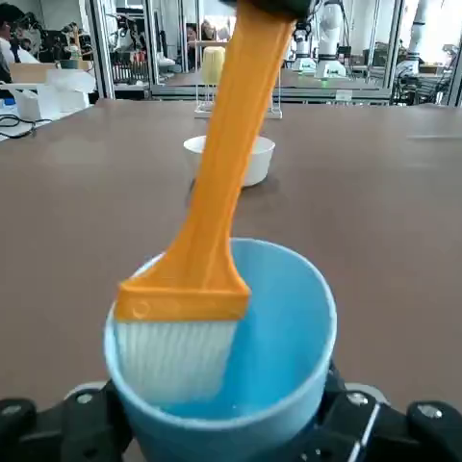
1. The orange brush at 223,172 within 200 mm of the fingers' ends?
Yep
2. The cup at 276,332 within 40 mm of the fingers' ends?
Yep
